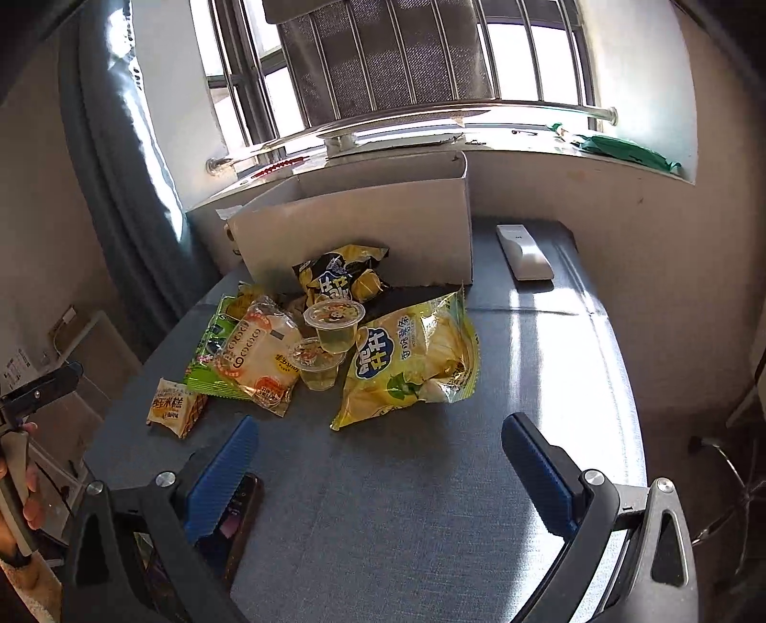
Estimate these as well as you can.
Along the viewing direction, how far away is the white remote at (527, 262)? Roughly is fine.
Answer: 29 cm.
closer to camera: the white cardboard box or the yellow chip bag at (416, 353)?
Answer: The yellow chip bag.
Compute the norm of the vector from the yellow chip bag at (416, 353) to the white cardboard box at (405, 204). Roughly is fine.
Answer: 16 cm.
